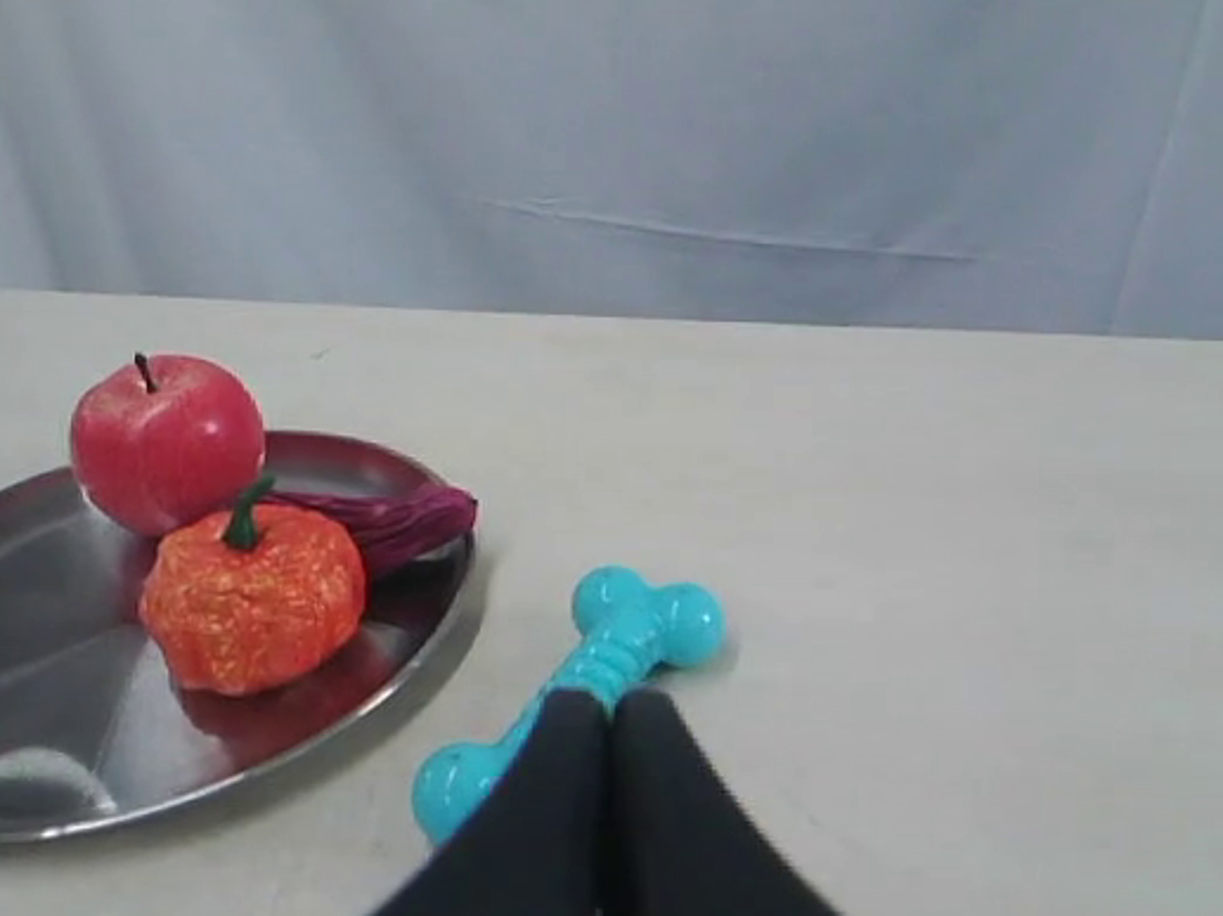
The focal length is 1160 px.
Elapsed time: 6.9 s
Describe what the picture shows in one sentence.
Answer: A dark gripper reaches over a pale table with a turquoise toy bone, beside a round metal plate holding a red apple, an orange pumpkin and a wrinkled purple item.
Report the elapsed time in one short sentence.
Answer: The elapsed time is 6.9 s.
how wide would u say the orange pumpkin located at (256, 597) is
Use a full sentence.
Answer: To fit around the orange pumpkin located at (256, 597), the fingers should spread 7.8 centimetres.
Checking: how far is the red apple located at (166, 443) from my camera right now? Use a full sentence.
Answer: The red apple located at (166, 443) lies at roughly 49.0 centimetres from the camera.
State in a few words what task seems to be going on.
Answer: Picking up or placing a toy
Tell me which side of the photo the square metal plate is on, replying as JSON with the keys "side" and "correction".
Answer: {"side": "left", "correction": "The metal plate is round, not square."}
